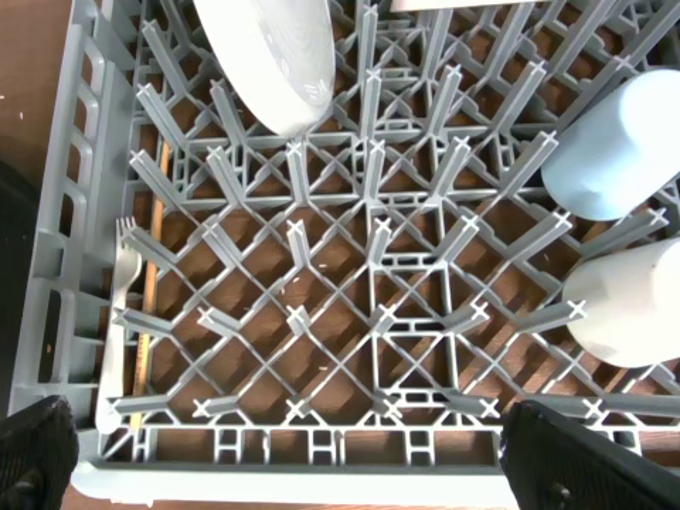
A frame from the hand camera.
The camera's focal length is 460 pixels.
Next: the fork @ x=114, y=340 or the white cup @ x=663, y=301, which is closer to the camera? white cup
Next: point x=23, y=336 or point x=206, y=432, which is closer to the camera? point x=23, y=336
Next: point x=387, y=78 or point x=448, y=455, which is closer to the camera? point x=448, y=455
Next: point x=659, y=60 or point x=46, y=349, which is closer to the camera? point x=46, y=349
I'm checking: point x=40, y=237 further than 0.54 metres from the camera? No.
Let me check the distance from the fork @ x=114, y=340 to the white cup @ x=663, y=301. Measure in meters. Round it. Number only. 0.35
